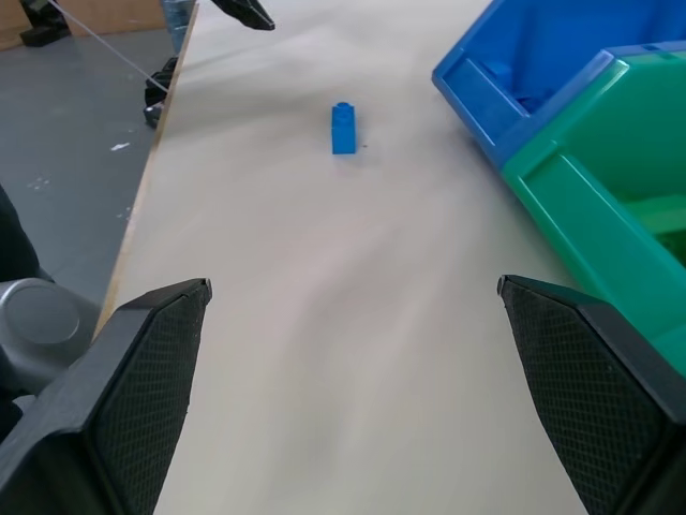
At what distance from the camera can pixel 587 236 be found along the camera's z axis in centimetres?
16.1

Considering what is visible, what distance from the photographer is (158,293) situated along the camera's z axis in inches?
3.30

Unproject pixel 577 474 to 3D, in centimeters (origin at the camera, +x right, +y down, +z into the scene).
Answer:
(4.0, 3.7, 7.1)

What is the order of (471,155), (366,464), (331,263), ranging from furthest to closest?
(471,155) > (331,263) > (366,464)

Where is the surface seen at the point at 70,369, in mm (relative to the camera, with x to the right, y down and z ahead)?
(-39, 16, 61)

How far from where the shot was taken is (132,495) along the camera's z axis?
0.201 ft

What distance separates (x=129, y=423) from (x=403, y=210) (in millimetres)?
195

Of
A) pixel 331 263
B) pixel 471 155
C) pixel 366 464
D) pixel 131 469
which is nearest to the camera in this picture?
pixel 131 469

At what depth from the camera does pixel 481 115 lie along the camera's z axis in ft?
0.745

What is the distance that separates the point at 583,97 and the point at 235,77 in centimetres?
30.1

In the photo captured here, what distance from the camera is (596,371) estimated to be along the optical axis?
0.067 meters

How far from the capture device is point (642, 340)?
0.067 metres

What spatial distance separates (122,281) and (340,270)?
109 mm

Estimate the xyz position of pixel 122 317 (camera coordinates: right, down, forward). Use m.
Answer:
(-0.036, 0.010, 0.071)

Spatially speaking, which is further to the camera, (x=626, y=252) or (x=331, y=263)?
(x=331, y=263)

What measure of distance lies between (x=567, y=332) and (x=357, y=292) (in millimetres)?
127

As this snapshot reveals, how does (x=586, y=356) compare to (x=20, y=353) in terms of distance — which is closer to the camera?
(x=586, y=356)

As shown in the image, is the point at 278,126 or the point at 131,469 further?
the point at 278,126

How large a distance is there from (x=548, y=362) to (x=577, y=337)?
11 mm

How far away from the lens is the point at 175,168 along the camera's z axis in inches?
11.06

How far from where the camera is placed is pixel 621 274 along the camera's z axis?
147 millimetres

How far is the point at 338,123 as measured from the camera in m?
0.266

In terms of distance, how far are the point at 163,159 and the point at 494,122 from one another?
21.3cm
